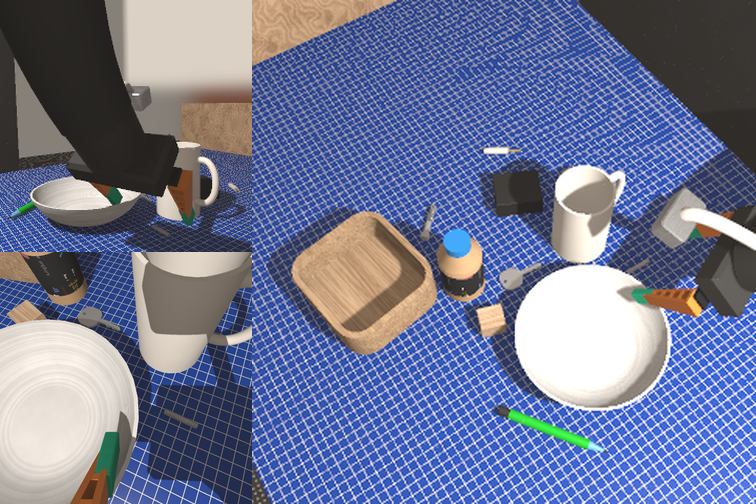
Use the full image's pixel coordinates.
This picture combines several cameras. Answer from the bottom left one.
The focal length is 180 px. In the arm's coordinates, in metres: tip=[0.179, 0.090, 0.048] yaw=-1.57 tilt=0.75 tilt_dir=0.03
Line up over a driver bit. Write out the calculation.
Driver bit: pixel (181, 418)
Where the gripper would land if lowered vertically: (177, 443)
Offset right in the image ~ 0.004 m
Offset up in the image ~ 0.022 m
Image right, in the arm's axes = (cos(yaw), sin(yaw)) = (cos(-1.57), sin(-1.57)) = (0.001, -1.000)
Image up, in the arm's axes = (-sin(yaw), cos(yaw)) = (1.000, 0.001)
Move = offset right * image right + offset up * image up = 0.004 * (0.001, -1.000) + 0.022 * (1.000, 0.001) = (0.022, -0.004) m
Goal = tip + move = (0.179, 0.090) + (0.022, -0.004) = (0.201, 0.086) m
Length of the move = sqrt(0.022**2 + (-0.004)**2) = 0.022 m
Lined up already (within 0.02 m)? 0.022 >= 0.02, so no
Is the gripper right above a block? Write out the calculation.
Block: pixel (26, 313)
Where the gripper would land if lowered vertically: (177, 443)
Offset right in the image ~ -0.159 m
Offset up in the image ~ 0.131 m
Image right, in the arm's axes = (cos(yaw), sin(yaw)) = (cos(-1.57), sin(-1.57)) = (0.001, -1.000)
Image up, in the arm's axes = (-sin(yaw), cos(yaw)) = (1.000, 0.001)
Move = offset right * image right + offset up * image up = -0.159 * (0.001, -1.000) + 0.131 * (1.000, 0.001) = (0.131, 0.159) m
Goal = tip + move = (0.179, 0.090) + (0.131, 0.159) = (0.310, 0.249) m
Length of the move = sqrt(0.131**2 + 0.159**2) = 0.206 m
Lined up (within 0.02 m)? 0.206 >= 0.02, so no
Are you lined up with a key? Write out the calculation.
Key: pixel (94, 318)
Where the gripper would land if lowered vertically: (177, 443)
Offset right in the image ~ -0.092 m
Offset up in the image ~ 0.141 m
Image right, in the arm's axes = (cos(yaw), sin(yaw)) = (cos(-1.57), sin(-1.57)) = (0.001, -1.000)
Image up, in the arm's axes = (-sin(yaw), cos(yaw)) = (1.000, 0.001)
Move = offset right * image right + offset up * image up = -0.092 * (0.001, -1.000) + 0.141 * (1.000, 0.001) = (0.141, 0.092) m
Goal = tip + move = (0.179, 0.090) + (0.141, 0.092) = (0.320, 0.182) m
Length of the move = sqrt(0.141**2 + 0.092**2) = 0.168 m
Lined up (within 0.02 m)? 0.168 >= 0.02, so no
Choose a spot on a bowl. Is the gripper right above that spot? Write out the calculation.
Bowl: pixel (46, 411)
Where the gripper would land if lowered vertically: (177, 443)
Offset right in the image ~ -0.127 m
Offset up in the image ~ 0.029 m
Image right, in the arm's axes = (cos(yaw), sin(yaw)) = (cos(-1.57), sin(-1.57)) = (0.001, -1.000)
Image up, in the arm's axes = (-sin(yaw), cos(yaw)) = (1.000, 0.001)
Move = offset right * image right + offset up * image up = -0.127 * (0.001, -1.000) + 0.029 * (1.000, 0.001) = (0.029, 0.127) m
Goal = tip + move = (0.179, 0.090) + (0.029, 0.127) = (0.208, 0.217) m
Length of the move = sqrt(0.029**2 + 0.127**2) = 0.130 m
Lined up (within 0.02 m)? 0.130 >= 0.02, so no
